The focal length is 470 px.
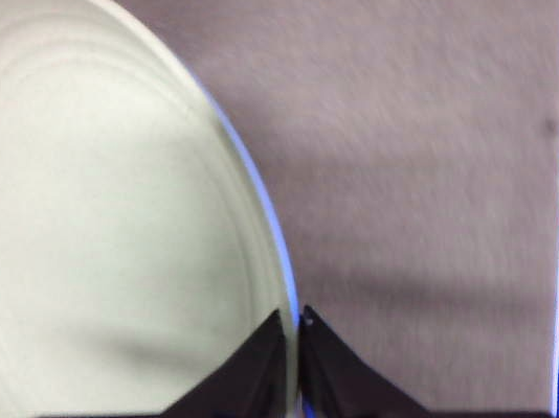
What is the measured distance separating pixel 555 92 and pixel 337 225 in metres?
0.138

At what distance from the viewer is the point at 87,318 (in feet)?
0.611

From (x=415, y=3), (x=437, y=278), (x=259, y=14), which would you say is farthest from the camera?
(x=259, y=14)

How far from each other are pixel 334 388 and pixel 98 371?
13.3cm

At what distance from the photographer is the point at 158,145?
152mm

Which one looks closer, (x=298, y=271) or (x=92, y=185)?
(x=92, y=185)

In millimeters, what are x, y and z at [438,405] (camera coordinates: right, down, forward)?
(86, 107, 253)

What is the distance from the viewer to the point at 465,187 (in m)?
0.264

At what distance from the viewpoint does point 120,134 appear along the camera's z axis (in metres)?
0.158

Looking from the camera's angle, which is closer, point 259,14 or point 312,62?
point 312,62

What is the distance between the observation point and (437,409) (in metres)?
0.253

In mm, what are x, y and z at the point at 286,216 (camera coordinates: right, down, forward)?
(5, 5, 317)

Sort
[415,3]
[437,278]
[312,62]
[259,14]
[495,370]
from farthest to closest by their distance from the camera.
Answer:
[259,14] > [312,62] > [415,3] > [437,278] > [495,370]

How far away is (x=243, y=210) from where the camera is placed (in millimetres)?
147

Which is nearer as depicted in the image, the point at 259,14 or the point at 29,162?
the point at 29,162

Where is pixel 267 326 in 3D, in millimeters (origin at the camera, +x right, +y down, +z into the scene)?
(-3, 28, 113)

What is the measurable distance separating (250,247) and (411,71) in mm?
193

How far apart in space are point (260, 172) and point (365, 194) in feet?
0.264

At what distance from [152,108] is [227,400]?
98 millimetres

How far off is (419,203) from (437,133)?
0.042 m

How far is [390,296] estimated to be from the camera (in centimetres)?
27.5

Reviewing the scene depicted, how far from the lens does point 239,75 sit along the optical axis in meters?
0.355

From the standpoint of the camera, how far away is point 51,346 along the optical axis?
0.648 feet
